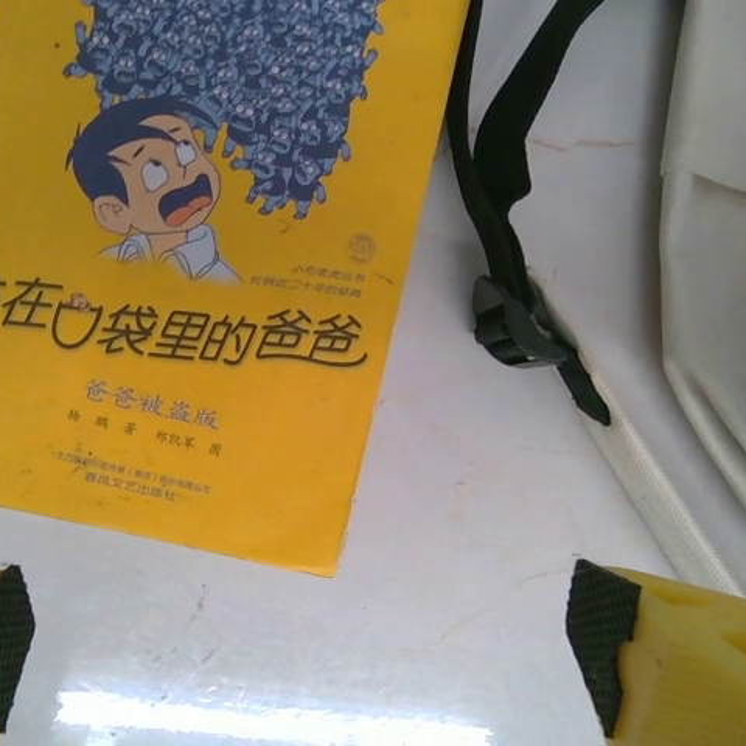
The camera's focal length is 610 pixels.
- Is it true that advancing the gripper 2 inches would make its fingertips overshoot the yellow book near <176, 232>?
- no
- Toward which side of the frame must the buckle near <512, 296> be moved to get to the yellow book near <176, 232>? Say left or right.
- left
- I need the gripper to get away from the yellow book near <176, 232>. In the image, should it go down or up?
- down
